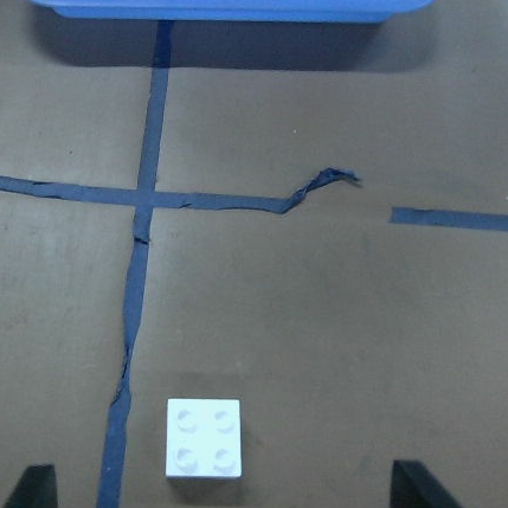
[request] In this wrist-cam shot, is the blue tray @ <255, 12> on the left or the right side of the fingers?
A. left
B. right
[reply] B
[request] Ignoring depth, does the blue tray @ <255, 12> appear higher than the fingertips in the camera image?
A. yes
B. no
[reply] A
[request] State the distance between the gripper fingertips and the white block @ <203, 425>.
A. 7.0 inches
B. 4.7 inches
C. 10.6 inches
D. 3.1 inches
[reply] D
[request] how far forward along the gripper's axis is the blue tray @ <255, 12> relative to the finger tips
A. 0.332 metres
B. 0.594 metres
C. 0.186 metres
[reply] C
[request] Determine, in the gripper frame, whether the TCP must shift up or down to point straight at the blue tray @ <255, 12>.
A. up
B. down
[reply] A
